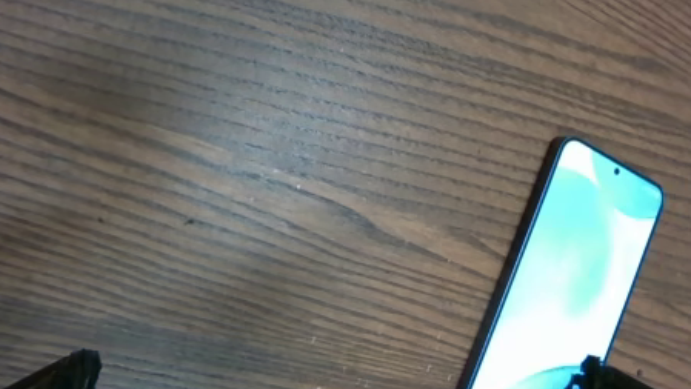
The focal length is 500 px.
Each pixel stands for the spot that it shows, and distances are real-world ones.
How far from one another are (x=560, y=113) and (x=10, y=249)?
24.2 centimetres

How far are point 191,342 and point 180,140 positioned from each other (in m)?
0.08

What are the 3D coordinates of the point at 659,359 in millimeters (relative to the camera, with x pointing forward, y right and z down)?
(281, 179, 94)

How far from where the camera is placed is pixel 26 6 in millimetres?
169

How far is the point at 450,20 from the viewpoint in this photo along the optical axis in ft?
0.73

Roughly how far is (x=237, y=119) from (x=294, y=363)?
0.10 meters

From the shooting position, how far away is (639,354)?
0.901 feet

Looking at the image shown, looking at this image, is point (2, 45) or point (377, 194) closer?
point (2, 45)

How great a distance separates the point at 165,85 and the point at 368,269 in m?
0.11

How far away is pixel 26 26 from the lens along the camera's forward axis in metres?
0.17

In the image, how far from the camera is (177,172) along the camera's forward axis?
0.19 meters

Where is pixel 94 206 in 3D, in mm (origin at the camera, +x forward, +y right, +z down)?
(179, -90, 5)

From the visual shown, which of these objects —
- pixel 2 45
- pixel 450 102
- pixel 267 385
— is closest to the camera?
pixel 2 45

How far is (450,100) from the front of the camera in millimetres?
225

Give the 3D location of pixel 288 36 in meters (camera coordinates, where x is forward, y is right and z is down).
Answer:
(0.199, -0.022, -0.062)

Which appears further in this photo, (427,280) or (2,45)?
(427,280)

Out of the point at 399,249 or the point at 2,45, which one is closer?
the point at 2,45

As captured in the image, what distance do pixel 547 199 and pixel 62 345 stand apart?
8.37 inches

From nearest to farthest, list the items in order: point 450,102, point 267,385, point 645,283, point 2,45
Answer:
point 2,45 < point 267,385 < point 450,102 < point 645,283

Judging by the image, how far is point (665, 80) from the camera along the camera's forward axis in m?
0.27

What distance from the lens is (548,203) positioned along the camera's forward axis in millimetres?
237

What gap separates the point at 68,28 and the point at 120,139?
0.04m

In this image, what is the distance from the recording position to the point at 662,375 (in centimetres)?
28.2
